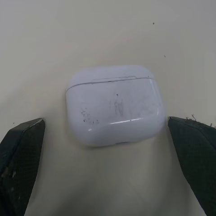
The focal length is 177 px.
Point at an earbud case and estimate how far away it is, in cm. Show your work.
Position in the image: (114, 105)
Endpoints: (67, 111), (162, 98)
Span in pixels = sqrt((162 - 67)^2 + (111 - 98)^2) = 96 px
Real span: about 5.0 cm
Depth = focal length * real span / span in pixels = 177 * 5.0 / 96 = 9.2 cm
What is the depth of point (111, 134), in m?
0.09
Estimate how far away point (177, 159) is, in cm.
9.7
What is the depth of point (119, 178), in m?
0.09
